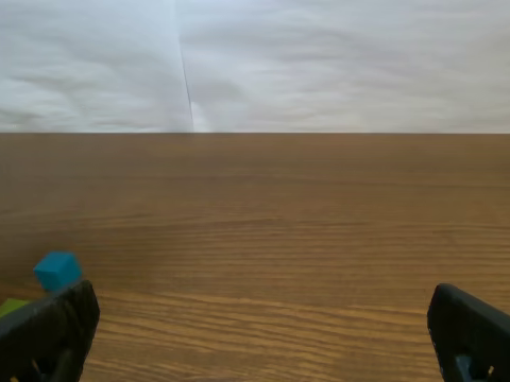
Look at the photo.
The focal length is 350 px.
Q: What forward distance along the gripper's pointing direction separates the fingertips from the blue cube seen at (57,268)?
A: 7.2 in
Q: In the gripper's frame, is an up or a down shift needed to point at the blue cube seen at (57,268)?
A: Down
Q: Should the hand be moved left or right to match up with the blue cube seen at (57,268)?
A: Left
